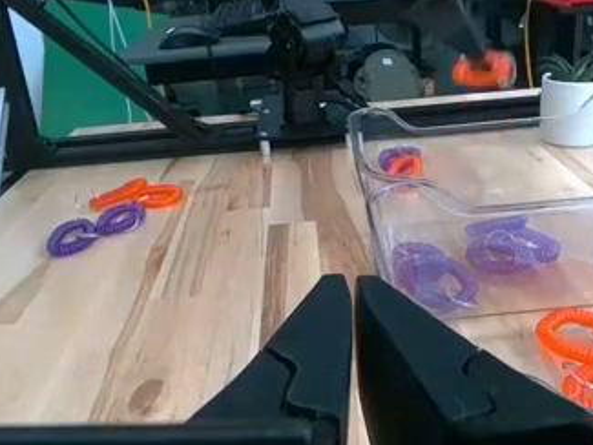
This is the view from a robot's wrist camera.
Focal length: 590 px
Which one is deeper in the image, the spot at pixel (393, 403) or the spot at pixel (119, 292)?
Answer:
the spot at pixel (119, 292)
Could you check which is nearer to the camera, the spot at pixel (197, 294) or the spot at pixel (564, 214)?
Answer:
the spot at pixel (564, 214)
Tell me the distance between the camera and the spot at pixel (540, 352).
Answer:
357 millimeters
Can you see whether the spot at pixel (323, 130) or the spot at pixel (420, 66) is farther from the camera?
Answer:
the spot at pixel (420, 66)
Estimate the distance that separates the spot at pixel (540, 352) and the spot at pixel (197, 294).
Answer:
242 millimeters
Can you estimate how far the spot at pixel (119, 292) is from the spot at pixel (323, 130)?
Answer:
363 millimeters
